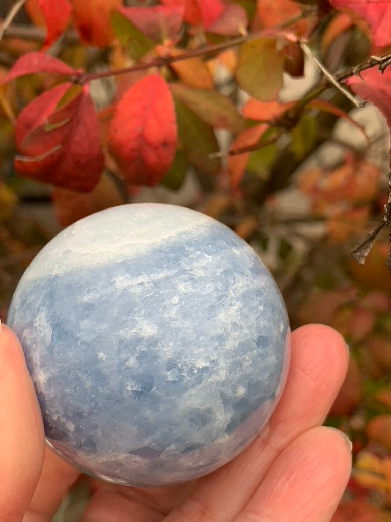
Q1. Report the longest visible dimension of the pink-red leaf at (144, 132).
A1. 3.3 centimetres.

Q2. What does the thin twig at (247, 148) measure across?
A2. 0.2 centimetres.

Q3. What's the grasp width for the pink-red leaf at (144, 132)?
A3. 2.0 centimetres.

